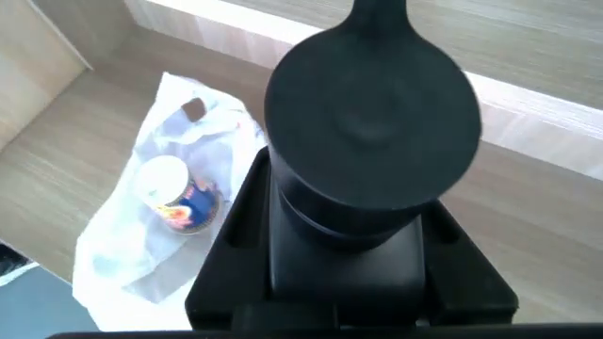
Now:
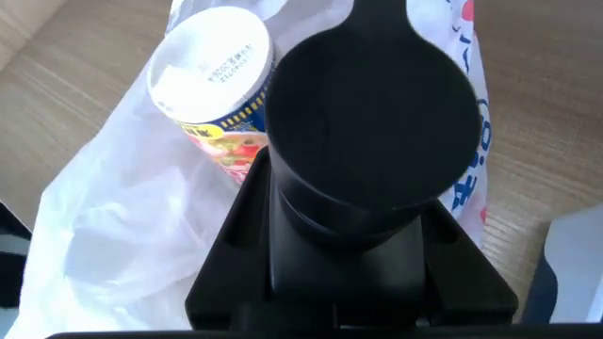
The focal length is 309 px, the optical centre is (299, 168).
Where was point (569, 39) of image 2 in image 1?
hidden
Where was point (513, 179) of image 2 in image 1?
hidden
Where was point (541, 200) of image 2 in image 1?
hidden
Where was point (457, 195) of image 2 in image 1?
hidden
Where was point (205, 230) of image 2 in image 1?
[155, 253]
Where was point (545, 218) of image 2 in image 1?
hidden
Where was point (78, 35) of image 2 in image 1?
[58, 131]
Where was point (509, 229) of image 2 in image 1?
hidden
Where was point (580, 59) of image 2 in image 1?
hidden
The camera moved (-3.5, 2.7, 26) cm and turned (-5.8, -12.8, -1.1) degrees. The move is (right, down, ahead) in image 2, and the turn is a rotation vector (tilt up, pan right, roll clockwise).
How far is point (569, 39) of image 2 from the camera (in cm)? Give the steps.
Same point in image 1: hidden, so can't triangulate
Estimated depth: about 22.5 cm
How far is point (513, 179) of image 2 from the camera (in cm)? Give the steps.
Same point in image 1: hidden, so can't triangulate
Estimated depth: about 19.9 cm
